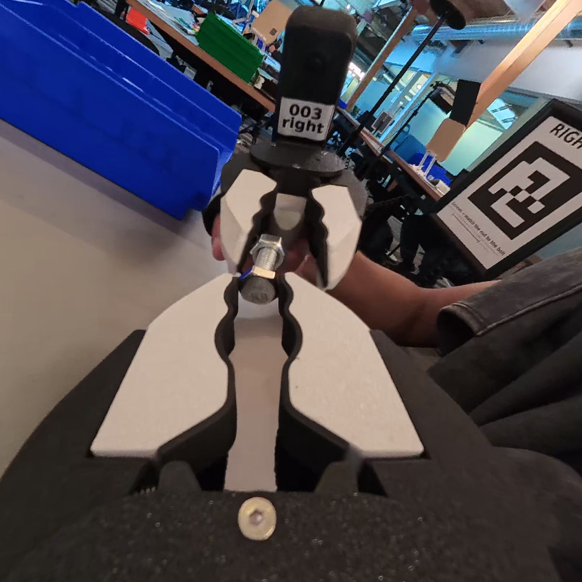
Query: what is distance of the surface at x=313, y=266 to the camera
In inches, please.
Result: Around 12.0 inches.
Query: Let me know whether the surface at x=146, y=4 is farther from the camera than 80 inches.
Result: No
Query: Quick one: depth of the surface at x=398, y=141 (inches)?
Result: Close to 124.5 inches.
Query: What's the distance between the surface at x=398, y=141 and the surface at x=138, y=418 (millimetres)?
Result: About 3569 millimetres.
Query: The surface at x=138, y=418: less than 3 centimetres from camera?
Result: No
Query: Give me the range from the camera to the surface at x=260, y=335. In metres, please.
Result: Its depth is about 0.323 metres.
